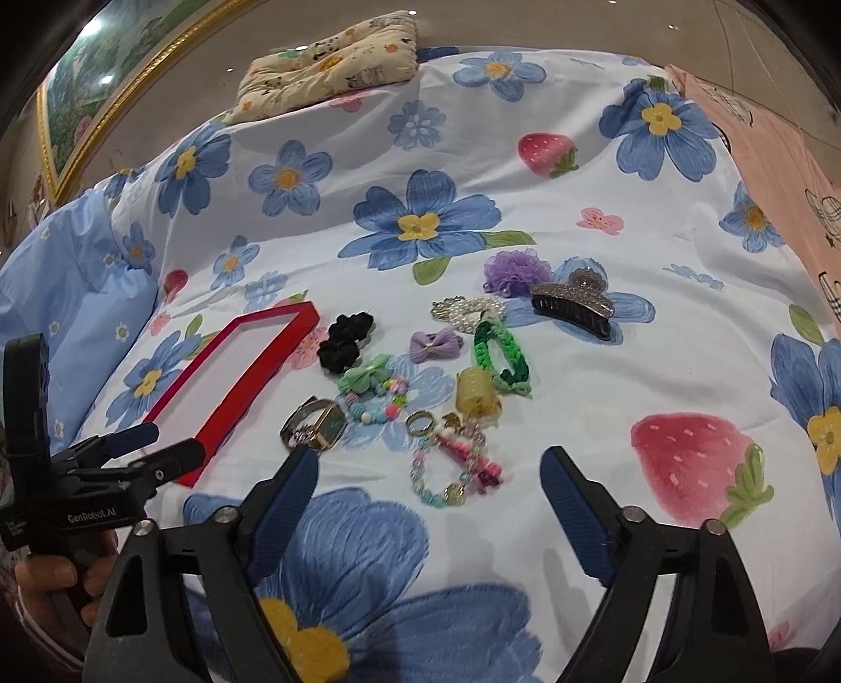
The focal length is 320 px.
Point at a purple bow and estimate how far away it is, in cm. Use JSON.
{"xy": [445, 344], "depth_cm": 29.3}
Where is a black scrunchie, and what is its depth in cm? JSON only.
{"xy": [337, 352], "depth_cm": 32.3}
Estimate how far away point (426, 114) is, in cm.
48.8
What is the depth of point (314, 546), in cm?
15.8
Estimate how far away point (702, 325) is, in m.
0.244
